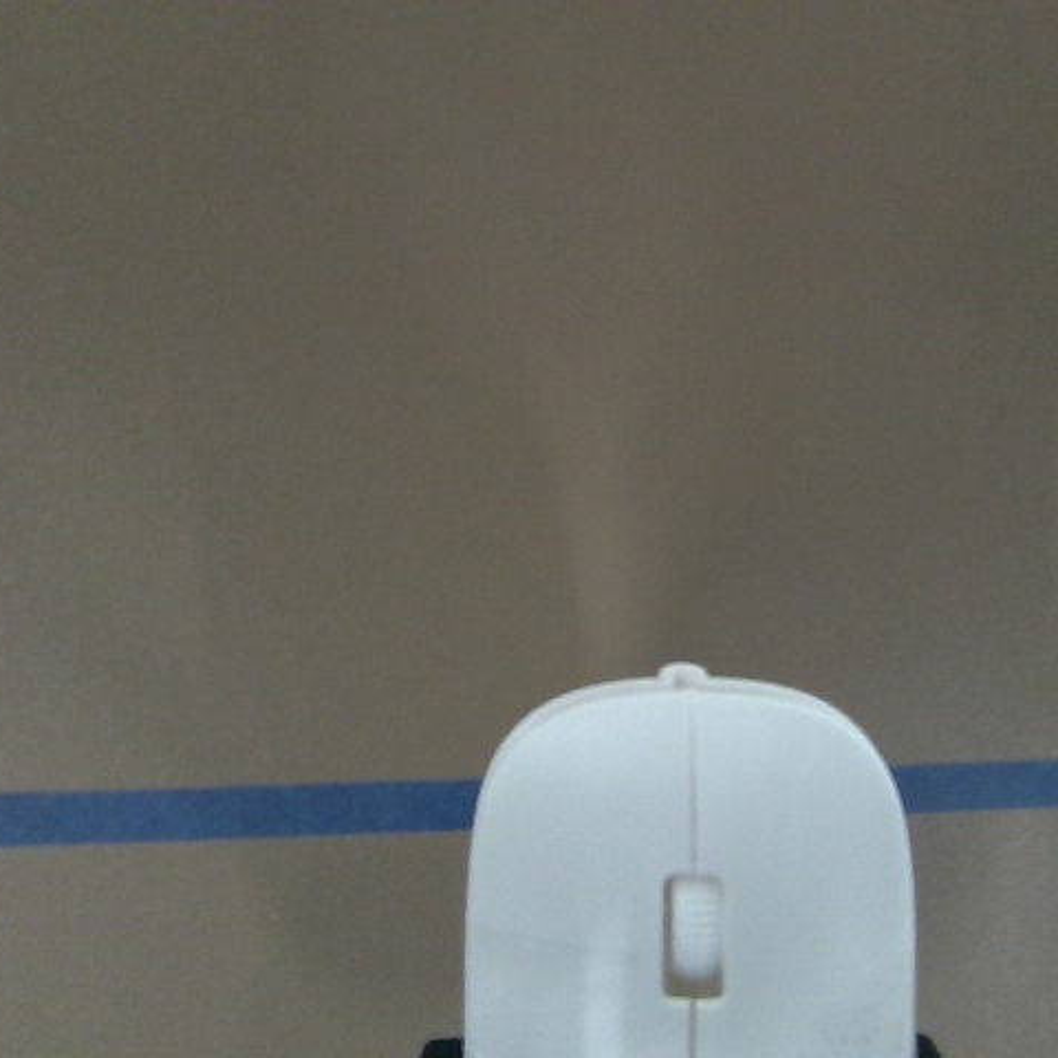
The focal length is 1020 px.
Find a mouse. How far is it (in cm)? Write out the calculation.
Location: (693, 887)
Endpoints: (470, 860), (909, 860)
Size in pixels = 909 - 470 = 439 px
Real size ≈ 5.4 cm
Depth = focal length × real size / size in pixels = 1020 × 5.4 / 439 = 12.5 cm
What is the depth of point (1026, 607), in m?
0.191
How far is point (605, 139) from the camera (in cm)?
16.6
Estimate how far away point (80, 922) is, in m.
0.182
